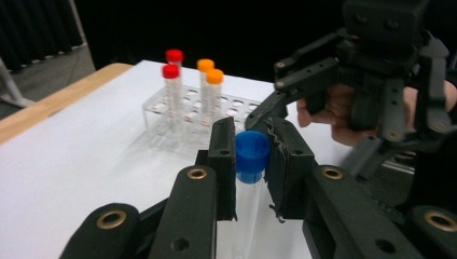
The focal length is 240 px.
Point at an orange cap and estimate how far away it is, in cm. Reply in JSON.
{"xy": [215, 73], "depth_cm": 28.7}
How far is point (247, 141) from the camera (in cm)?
9.5
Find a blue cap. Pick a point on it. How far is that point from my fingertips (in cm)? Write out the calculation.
Where the fingertips would meet: at (249, 134), depth ~ 11.2 cm
Blue cap: at (252, 142), depth ~ 9.5 cm
Forward = object depth - fingertip depth = 9.5 - 11.2 = -1.7 cm
Right of the fingertips ~ 0.0 cm
Down from the fingertips ~ 0.3 cm
Straight-line distance = sqrt(forward**2 + right**2 + down**2) = sqrt((-1.7)**2 + 0.0**2 + 0.3**2) = 1.7 cm
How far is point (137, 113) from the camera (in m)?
0.42
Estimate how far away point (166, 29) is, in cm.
112.3
